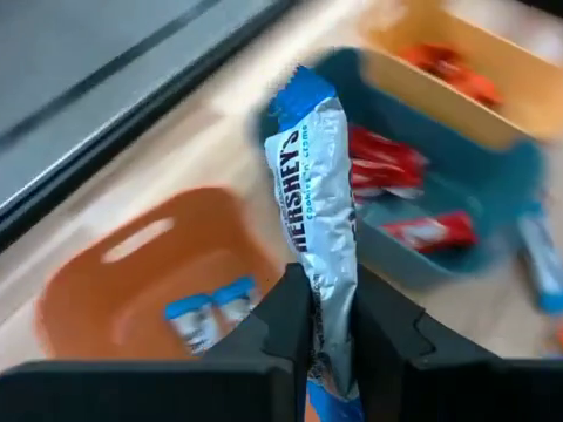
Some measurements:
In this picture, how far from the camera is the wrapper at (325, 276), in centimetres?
9.2
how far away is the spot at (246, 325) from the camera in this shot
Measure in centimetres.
7.0
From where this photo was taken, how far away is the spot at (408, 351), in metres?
0.060
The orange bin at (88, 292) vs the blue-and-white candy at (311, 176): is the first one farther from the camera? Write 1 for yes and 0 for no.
1
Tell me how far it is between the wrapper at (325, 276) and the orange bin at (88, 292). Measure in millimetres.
219
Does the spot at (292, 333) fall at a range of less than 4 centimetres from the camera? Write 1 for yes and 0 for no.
0
